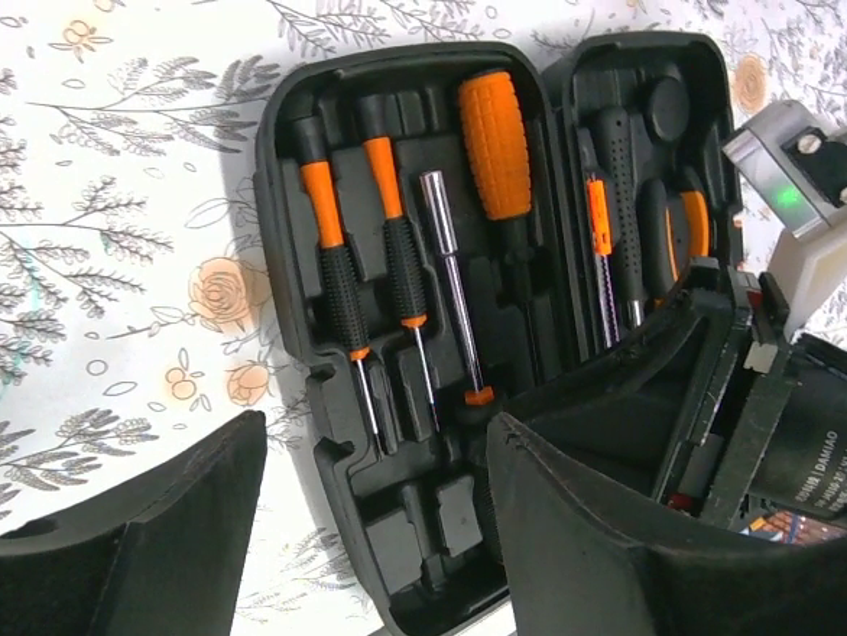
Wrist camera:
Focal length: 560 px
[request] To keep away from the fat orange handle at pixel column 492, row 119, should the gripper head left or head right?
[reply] left
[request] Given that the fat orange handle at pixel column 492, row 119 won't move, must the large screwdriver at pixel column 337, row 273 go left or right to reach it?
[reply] right
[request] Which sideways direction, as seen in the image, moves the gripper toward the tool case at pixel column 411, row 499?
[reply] right
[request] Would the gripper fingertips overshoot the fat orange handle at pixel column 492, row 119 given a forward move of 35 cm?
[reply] Yes
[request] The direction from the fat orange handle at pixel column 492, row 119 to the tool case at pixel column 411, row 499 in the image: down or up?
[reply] down
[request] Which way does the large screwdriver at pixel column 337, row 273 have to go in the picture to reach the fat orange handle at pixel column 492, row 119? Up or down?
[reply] up
